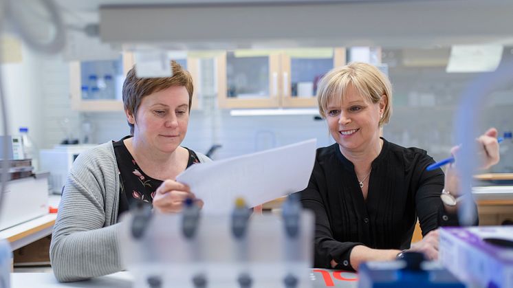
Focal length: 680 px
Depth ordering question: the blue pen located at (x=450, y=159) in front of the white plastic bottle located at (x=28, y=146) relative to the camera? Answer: yes
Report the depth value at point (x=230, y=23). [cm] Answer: roughly 102.3 cm
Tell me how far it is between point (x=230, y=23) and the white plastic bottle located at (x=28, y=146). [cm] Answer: roughly 180.3 cm
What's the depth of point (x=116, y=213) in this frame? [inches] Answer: roughly 57.9 in
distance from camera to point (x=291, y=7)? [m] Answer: roughly 1.020 m
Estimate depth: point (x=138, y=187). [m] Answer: roughly 1.514 m
